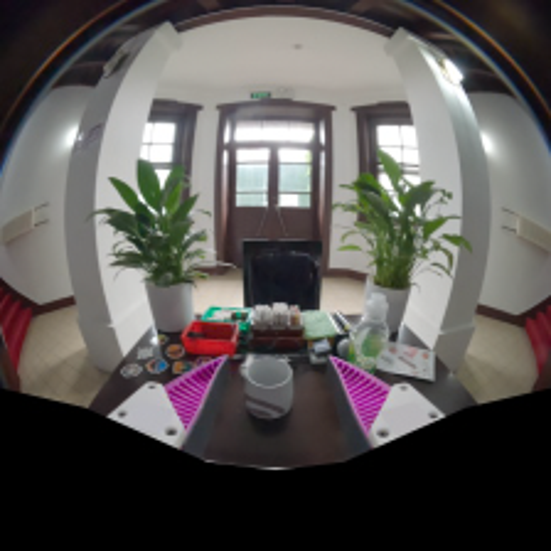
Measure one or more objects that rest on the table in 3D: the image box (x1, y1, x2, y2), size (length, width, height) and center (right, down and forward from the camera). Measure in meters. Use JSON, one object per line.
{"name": "gray ceramic mug", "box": [241, 357, 293, 418], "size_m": [0.089, 0.083, 0.092], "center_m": [-0.015, 0.214, 0.359]}

